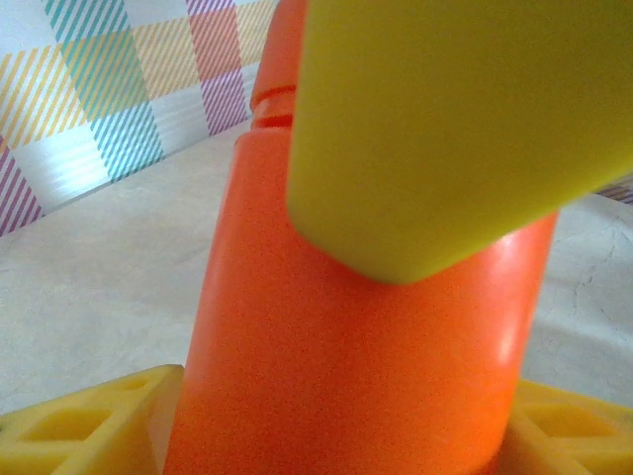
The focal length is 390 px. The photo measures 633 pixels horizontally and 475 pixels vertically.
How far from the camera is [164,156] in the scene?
1.874 feet

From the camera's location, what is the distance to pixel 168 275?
0.385 meters

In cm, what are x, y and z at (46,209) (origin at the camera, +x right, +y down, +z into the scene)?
(-31.8, -3.6, 46.4)

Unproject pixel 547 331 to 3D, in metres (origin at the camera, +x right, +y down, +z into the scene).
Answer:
(0.210, 0.082, 0.342)

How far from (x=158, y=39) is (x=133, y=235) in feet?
0.861

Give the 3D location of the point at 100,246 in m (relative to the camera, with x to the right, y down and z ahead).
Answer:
(-0.225, 0.009, 0.413)

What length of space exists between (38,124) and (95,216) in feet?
0.375

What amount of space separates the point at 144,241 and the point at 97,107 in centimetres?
18.6

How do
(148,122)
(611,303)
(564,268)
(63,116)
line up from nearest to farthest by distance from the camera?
(611,303), (564,268), (63,116), (148,122)

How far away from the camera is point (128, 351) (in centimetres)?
31.9

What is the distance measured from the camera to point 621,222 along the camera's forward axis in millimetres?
467

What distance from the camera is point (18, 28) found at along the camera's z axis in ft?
1.247

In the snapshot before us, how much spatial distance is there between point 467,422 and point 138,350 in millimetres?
321

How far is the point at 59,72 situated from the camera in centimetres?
42.2

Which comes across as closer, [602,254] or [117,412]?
[117,412]

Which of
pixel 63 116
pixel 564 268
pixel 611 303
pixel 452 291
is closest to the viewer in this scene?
pixel 452 291

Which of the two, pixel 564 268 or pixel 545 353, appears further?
pixel 564 268

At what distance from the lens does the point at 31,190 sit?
44.2 cm

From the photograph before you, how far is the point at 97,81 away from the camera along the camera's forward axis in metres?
0.456

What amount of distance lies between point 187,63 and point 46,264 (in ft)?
1.076

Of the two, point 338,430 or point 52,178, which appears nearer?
point 338,430

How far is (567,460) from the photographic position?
0.158 ft

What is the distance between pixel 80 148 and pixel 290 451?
0.521 m
